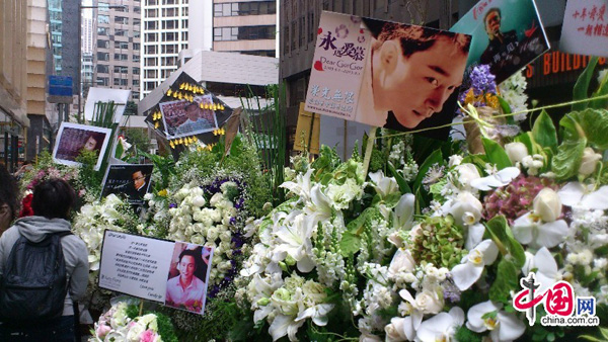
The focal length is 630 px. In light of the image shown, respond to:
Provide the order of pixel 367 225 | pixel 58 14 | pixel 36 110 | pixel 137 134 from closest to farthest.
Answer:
pixel 367 225 < pixel 36 110 < pixel 58 14 < pixel 137 134

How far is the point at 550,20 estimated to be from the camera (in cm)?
473

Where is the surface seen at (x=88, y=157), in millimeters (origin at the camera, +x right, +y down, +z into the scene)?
(-1975, -125, 5750)

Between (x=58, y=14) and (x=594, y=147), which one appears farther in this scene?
(x=58, y=14)

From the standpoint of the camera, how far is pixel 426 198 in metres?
2.19

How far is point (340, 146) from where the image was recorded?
3.49 meters

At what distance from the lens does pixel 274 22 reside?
75375mm

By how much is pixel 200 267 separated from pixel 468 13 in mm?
1706

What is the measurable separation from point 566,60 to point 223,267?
143 inches

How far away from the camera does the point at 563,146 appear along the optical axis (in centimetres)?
163

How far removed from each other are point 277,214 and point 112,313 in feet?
4.06

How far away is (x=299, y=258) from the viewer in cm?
224

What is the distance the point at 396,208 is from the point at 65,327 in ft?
7.93

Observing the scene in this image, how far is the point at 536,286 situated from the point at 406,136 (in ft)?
3.44

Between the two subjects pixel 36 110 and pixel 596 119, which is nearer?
pixel 596 119

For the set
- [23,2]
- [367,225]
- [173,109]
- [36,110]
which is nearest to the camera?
[367,225]

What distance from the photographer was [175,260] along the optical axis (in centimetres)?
319

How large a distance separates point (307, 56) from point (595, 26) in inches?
999

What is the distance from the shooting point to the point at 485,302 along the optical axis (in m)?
1.56

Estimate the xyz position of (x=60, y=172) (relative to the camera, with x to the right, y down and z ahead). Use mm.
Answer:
(-2264, 14, 5824)

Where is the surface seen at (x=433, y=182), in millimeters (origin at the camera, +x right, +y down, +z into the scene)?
(438, 39, 2125)

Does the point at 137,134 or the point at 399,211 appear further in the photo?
the point at 137,134

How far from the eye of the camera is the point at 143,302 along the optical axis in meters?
3.41
